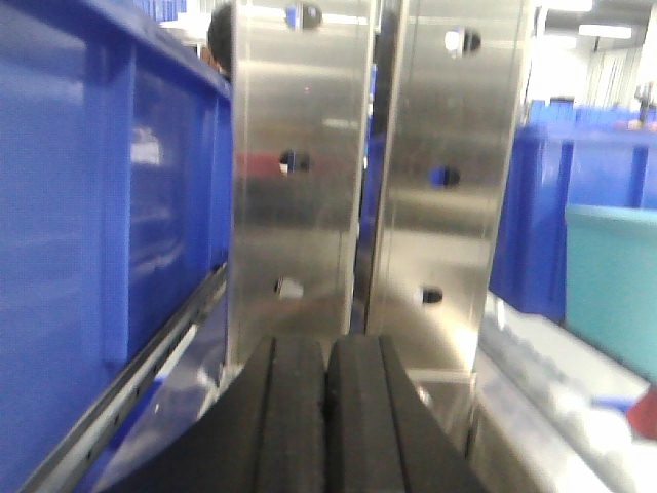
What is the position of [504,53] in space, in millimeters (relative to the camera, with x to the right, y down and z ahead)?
(72, -65, 195)

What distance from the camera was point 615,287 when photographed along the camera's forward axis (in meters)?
0.428

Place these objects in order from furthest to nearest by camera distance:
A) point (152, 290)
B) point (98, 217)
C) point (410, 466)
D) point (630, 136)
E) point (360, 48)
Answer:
1. point (630, 136)
2. point (152, 290)
3. point (98, 217)
4. point (360, 48)
5. point (410, 466)

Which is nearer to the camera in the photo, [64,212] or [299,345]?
[299,345]

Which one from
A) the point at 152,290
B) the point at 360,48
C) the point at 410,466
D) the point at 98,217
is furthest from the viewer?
the point at 152,290

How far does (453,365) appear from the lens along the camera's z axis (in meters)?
0.225

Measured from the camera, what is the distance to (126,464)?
0.191m

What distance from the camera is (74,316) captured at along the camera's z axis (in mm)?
227

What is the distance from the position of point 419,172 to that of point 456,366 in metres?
0.089

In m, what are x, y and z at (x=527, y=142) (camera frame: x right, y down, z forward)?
(0.190, -0.074, 0.459)

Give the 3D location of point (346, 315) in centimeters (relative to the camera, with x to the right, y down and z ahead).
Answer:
(1.3, 3.8, 21.0)

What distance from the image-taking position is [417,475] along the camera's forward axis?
0.212ft

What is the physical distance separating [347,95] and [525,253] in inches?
13.33

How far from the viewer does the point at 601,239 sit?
43.8cm

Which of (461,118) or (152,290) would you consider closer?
(461,118)

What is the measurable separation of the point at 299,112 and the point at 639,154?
391 mm

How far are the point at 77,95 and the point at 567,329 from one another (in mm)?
434

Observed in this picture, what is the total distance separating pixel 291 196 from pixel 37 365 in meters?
0.121

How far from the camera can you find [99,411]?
0.247m

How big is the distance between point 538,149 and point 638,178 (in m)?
0.093

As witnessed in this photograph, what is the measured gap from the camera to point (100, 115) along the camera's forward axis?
0.733ft

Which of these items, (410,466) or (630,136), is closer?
(410,466)

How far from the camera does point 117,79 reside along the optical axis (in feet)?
0.749
